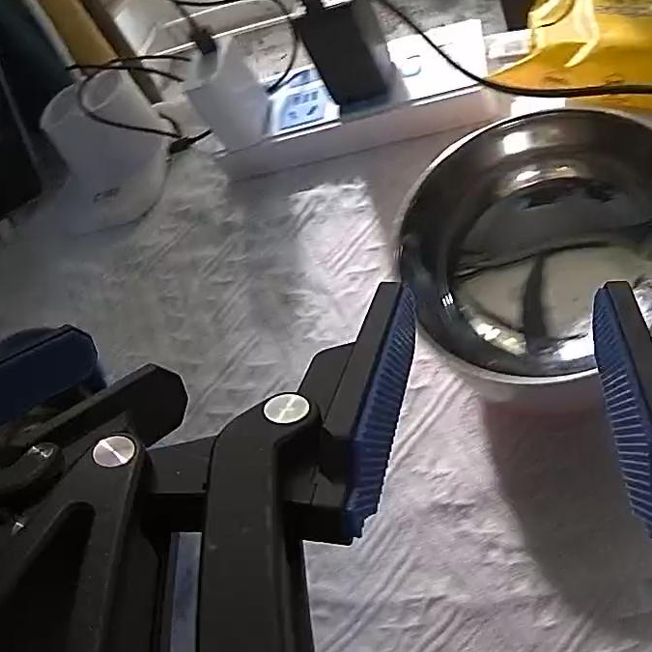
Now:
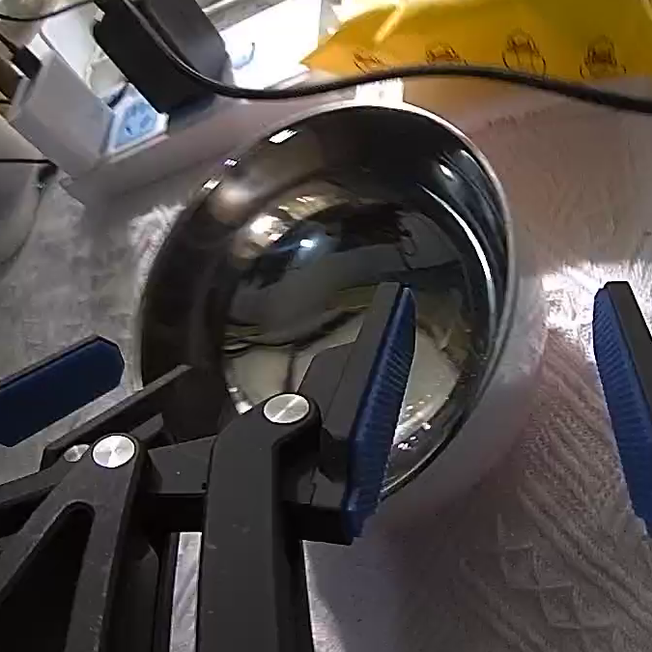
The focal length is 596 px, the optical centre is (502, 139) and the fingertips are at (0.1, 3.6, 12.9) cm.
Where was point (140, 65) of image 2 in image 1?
[330, 60]
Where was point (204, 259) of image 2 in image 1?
[451, 203]
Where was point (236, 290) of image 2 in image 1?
[471, 228]
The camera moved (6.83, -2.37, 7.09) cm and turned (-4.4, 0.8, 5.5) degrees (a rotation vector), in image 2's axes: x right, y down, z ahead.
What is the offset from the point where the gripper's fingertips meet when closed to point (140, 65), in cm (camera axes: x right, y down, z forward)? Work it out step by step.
In image 1: (330, 60)
Lens distortion: too large to triangulate
Depth by eye ≈ 24.7 cm
Right of the camera ≈ -17.4 cm
Down from the camera ≈ -3.6 cm
Offset = (right, down, depth) − fingertips = (-17.4, -3.6, 24.7) − (0.1, 3.6, 12.9) = (-17.5, -7.2, 11.8) cm
Between the fingers? no
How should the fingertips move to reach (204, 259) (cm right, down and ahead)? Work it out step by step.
In image 1: (451, 203)
Lens distortion: too large to triangulate
Depth by eye ≈ 15.8 cm
Right of the camera ≈ -8.8 cm
Down from the camera ≈ 3.5 cm
Offset = (right, down, depth) − fingertips = (-8.8, 3.5, 15.8) − (0.1, 3.6, 12.9) = (-8.9, -0.1, 2.9) cm
Between the fingers? no
